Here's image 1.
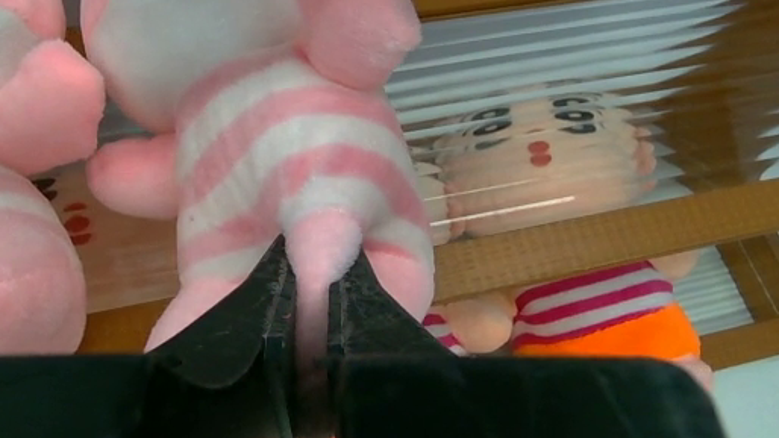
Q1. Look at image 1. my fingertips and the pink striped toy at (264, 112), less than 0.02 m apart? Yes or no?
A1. no

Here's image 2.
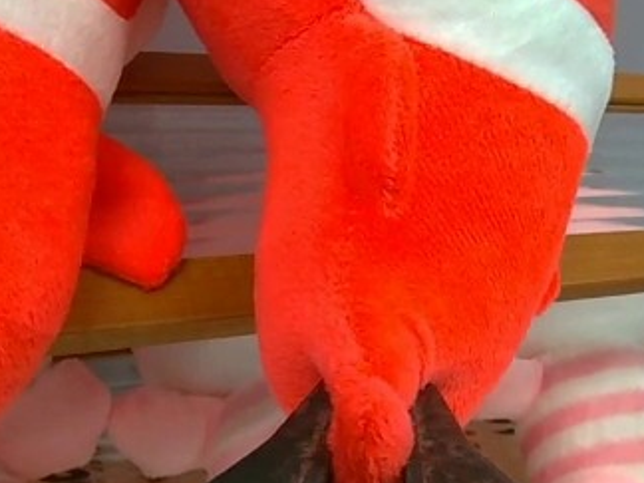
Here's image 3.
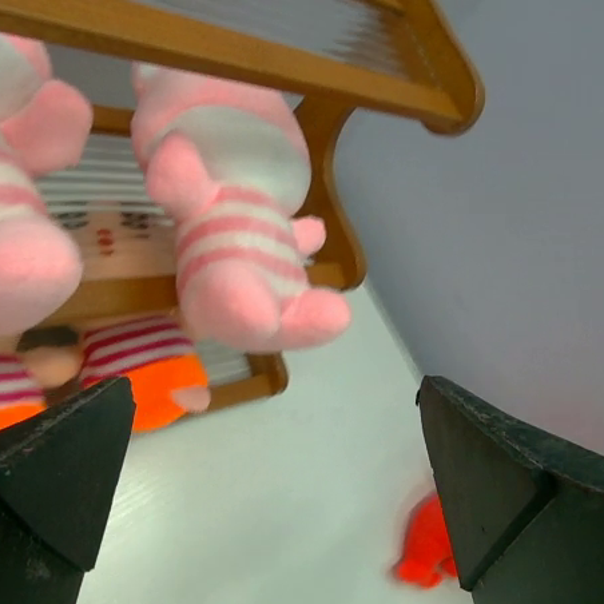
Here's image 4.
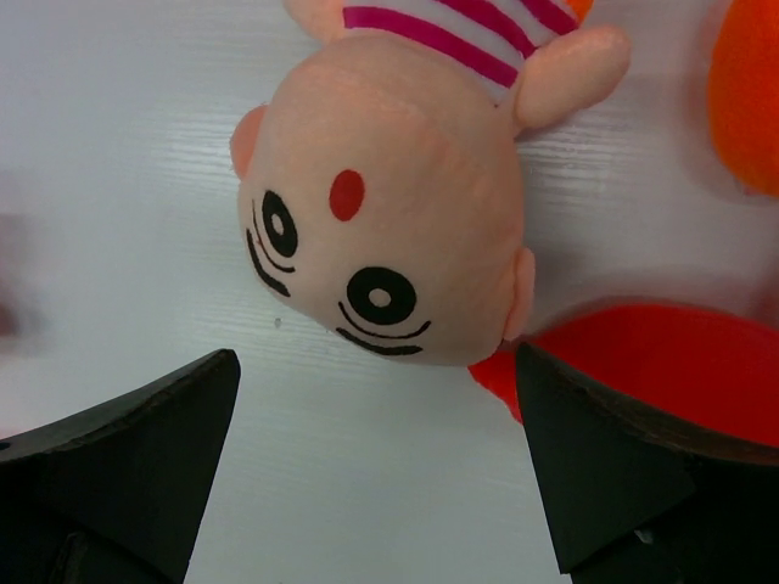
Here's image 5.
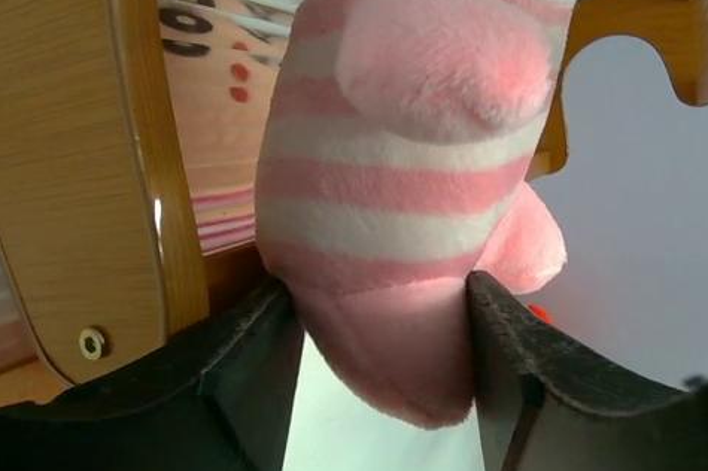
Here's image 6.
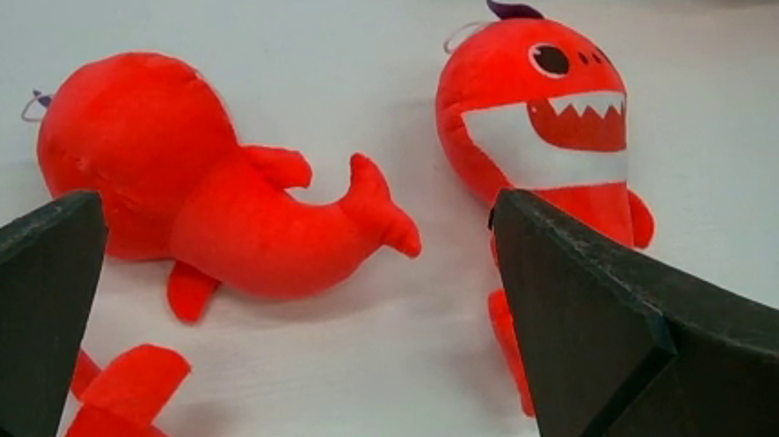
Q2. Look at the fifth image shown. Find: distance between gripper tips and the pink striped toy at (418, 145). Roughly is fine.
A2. It's 0.05 m.

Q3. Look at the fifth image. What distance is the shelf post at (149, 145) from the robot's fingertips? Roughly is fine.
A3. Close to 0.07 m.

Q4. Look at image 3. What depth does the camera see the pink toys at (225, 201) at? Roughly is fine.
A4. Approximately 0.27 m.

